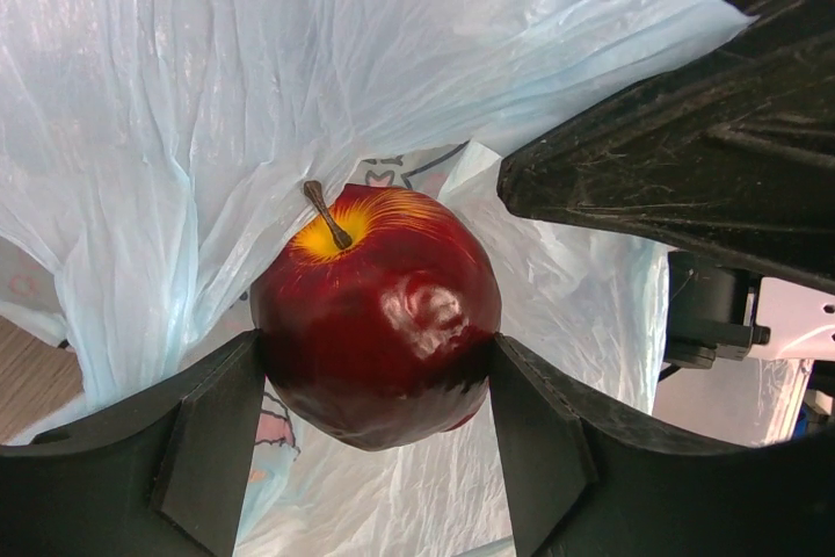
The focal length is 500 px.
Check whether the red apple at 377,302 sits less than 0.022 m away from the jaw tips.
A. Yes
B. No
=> B. No
